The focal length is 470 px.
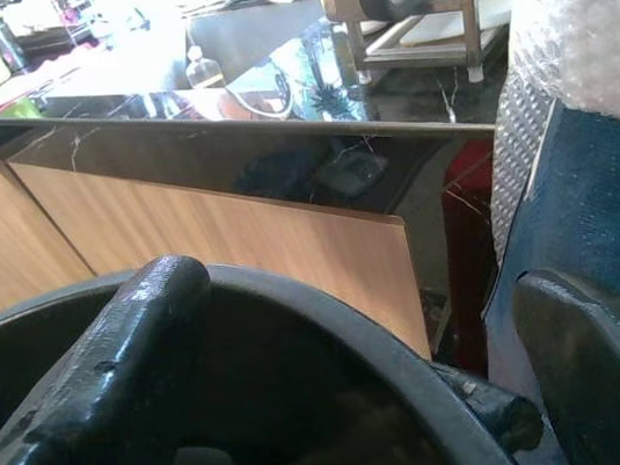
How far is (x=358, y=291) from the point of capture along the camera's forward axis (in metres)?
0.61

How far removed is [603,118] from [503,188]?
0.12 meters

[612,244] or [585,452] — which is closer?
[585,452]

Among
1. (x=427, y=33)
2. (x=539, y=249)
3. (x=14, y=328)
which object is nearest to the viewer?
(x=14, y=328)

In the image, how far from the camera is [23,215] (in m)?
1.06

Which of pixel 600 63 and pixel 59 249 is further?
pixel 59 249

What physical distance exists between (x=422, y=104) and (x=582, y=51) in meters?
0.21

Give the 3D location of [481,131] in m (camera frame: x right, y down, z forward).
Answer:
(0.119, -0.070, 0.326)

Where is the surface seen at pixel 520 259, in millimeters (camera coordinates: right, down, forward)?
(142, 18, 313)

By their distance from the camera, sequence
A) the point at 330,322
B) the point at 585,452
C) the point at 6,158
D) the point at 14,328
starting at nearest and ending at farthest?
the point at 585,452
the point at 330,322
the point at 14,328
the point at 6,158

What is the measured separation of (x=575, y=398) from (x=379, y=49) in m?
0.40

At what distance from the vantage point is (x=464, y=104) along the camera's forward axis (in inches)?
13.78

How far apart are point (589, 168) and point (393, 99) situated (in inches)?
8.64

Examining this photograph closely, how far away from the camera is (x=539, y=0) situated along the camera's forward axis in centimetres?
17.2

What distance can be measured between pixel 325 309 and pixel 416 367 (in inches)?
1.38

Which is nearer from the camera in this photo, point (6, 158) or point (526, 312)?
point (526, 312)

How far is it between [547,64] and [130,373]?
0.19 meters

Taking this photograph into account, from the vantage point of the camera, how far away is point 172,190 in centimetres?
75.3

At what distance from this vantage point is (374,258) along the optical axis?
1.790 ft

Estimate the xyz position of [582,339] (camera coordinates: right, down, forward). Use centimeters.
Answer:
(4.4, 1.7, 7.5)

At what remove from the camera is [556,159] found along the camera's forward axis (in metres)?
0.23

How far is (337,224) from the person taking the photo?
1.777ft

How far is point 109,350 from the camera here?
66 mm
